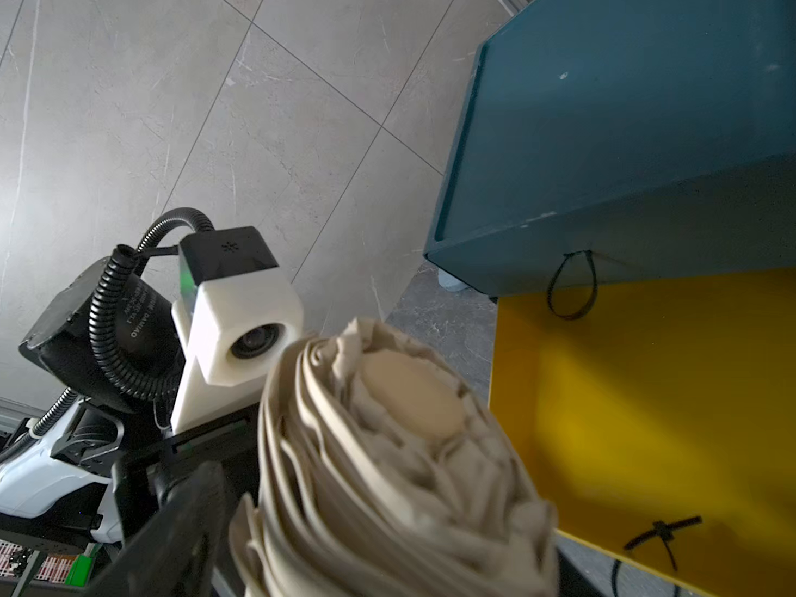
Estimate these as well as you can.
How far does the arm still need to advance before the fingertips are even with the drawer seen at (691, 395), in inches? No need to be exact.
approx. 5 inches

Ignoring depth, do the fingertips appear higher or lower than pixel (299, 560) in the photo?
higher

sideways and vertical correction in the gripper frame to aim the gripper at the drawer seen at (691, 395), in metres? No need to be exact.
right: 0.21 metres / down: 0.08 metres

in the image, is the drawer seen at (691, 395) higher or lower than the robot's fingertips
higher

